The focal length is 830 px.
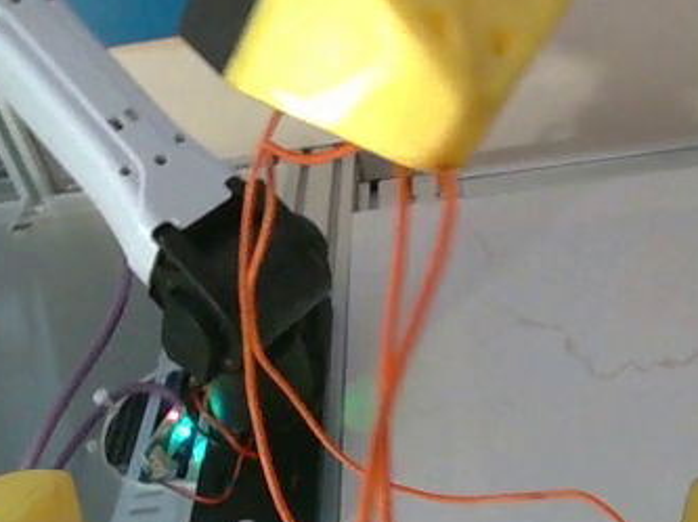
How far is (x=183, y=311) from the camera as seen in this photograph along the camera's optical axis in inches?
15.91

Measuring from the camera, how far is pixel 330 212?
67.1 centimetres

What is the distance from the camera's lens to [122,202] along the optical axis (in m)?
0.41

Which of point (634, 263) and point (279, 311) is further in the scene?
point (634, 263)

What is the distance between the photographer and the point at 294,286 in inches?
16.48

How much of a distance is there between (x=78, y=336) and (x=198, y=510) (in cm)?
20.5

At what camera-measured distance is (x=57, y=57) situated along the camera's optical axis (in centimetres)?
42.7

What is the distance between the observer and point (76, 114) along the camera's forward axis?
1.372 ft

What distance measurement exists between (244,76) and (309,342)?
38.1 cm

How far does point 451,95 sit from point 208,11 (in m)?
0.05

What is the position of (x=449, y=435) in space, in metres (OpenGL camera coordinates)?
(0.057, -0.098, -0.472)

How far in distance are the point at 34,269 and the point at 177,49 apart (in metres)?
0.22

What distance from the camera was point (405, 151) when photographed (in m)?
0.12

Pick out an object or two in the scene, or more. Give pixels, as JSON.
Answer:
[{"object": "orange cable", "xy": [378, 428]}]

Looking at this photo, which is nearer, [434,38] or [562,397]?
[434,38]

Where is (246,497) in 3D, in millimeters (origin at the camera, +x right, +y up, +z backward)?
(-55, -127, -451)

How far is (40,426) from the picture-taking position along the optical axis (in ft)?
1.76

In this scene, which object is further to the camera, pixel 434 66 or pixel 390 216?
pixel 390 216
